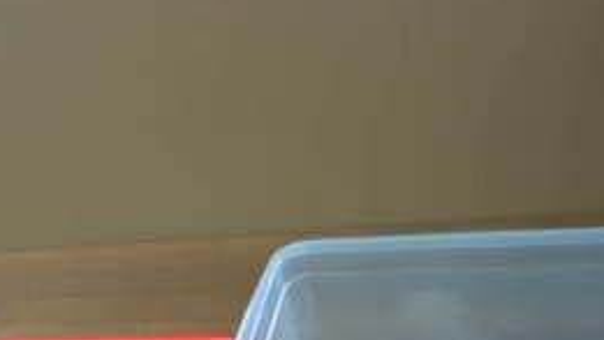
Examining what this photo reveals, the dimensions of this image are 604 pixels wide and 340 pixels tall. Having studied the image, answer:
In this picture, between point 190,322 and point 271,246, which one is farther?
point 271,246

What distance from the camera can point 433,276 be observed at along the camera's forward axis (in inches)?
14.12

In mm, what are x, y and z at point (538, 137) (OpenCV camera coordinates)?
(175, -22, 598)

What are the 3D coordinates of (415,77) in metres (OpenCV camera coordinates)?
(0.082, -0.067, 0.588)

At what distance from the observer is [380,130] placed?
604mm

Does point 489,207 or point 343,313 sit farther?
point 489,207

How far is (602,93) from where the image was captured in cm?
58.2

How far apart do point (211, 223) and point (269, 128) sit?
99mm

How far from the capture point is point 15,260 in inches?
24.60

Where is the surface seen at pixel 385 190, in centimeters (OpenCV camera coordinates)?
(6.5, 1.8, 62.2)

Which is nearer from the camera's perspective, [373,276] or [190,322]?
[373,276]

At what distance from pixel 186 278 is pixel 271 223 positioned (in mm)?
104

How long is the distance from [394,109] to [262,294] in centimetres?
30.6

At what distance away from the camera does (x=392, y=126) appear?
1.975 feet

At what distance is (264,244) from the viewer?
2.008ft

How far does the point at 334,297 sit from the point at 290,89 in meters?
0.264

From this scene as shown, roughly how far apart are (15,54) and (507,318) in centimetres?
43.7

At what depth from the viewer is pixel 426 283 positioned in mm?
359

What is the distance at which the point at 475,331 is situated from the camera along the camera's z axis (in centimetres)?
36.7

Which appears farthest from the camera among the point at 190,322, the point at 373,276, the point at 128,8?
the point at 128,8

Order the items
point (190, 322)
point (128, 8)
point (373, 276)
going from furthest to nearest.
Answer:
1. point (128, 8)
2. point (190, 322)
3. point (373, 276)

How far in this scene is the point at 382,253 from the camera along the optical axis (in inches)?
14.01

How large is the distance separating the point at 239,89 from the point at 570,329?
323 mm
